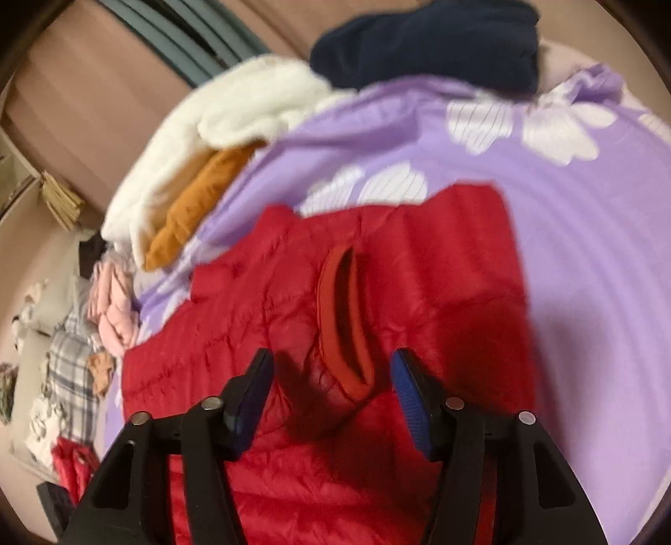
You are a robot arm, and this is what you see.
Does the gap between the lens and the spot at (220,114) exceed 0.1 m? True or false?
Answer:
true
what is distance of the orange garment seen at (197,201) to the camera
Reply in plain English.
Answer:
Approximately 0.313 m.
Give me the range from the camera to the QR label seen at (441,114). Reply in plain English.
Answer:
I can't spot any QR label.
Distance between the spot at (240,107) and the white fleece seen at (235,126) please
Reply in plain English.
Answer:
approx 0.032 m
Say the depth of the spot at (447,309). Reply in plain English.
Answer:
Approximately 0.096 m.
